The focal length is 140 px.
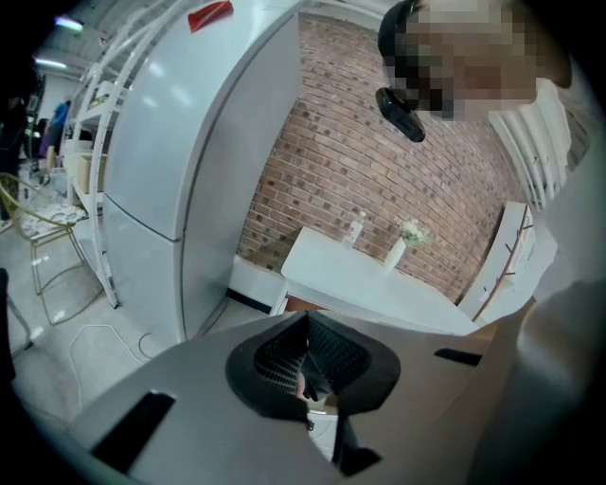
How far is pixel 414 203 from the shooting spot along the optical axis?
0.79m

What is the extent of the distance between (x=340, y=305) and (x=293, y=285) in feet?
0.48

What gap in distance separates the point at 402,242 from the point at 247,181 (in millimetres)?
871

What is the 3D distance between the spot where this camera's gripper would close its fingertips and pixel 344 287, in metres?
0.28

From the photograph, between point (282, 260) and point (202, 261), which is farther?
point (282, 260)

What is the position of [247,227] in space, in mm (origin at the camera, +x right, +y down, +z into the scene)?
(-368, -80, 882)

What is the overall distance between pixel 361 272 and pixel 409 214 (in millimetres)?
617

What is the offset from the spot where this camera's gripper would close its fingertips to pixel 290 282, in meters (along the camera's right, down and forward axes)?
(-0.047, 0.060, 0.260)

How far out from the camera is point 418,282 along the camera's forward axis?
0.83m

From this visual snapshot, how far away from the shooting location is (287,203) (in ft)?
2.73

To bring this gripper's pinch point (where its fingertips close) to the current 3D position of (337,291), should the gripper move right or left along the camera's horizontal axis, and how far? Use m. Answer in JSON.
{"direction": "right", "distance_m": 0.071}

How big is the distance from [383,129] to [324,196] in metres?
0.57

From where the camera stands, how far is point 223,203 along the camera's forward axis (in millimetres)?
496

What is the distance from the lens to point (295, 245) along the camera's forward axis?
48.5 centimetres

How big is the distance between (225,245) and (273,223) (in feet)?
1.03

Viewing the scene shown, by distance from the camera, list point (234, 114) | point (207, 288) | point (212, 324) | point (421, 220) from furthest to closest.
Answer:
point (421, 220) > point (212, 324) > point (207, 288) > point (234, 114)

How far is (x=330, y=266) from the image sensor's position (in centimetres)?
45.8

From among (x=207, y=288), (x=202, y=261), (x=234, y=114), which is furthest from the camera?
(x=207, y=288)

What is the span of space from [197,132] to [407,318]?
71.1cm

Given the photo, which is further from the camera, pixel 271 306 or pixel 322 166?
pixel 271 306

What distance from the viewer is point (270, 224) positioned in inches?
34.40

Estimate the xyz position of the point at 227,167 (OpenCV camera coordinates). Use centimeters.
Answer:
(-25.7, -24.4, 41.4)

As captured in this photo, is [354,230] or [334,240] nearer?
[354,230]

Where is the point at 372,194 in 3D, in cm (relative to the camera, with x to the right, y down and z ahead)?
(40.9, -27.6, 79.8)

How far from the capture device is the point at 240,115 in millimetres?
321

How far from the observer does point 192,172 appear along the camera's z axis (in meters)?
0.27

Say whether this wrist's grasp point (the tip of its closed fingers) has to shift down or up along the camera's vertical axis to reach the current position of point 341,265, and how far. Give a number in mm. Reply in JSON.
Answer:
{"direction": "down", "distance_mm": 40}
